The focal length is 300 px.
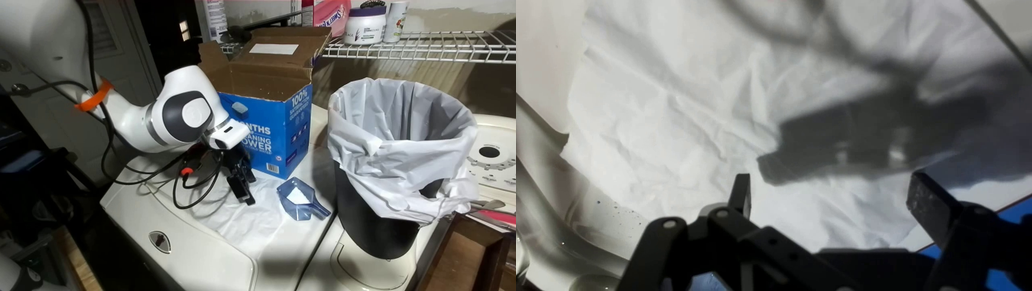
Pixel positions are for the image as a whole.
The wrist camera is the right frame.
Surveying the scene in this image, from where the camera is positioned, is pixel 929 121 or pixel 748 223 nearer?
pixel 748 223

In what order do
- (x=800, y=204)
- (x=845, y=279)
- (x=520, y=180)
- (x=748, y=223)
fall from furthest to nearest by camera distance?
(x=520, y=180) > (x=800, y=204) > (x=748, y=223) > (x=845, y=279)

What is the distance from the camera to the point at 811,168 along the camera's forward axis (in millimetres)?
170

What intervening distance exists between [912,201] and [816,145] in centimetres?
5.9

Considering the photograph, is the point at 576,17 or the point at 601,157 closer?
the point at 576,17

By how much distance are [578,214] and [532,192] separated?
0.06 m

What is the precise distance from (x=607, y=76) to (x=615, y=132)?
3.6 centimetres

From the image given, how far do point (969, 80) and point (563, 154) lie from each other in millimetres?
246

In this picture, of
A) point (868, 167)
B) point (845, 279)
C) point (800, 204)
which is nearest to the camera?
point (845, 279)

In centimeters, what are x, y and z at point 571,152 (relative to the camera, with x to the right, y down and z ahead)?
(-13.8, 0.3, 20.0)

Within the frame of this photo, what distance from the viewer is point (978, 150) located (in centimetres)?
14.9

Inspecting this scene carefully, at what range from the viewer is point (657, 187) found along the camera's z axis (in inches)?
7.85

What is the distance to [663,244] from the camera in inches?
3.76

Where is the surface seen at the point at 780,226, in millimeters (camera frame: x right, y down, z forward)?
(3, 55, 208)

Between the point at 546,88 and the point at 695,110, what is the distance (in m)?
0.12

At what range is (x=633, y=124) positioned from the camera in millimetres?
169

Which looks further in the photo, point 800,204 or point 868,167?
point 800,204

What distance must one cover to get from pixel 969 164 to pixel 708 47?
144 millimetres

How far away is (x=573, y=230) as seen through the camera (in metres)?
0.25

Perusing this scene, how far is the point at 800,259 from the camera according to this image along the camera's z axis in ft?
0.27

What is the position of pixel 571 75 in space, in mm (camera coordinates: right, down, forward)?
(-121, -42, 175)

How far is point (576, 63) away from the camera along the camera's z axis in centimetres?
16.7

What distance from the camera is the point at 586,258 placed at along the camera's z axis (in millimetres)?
273
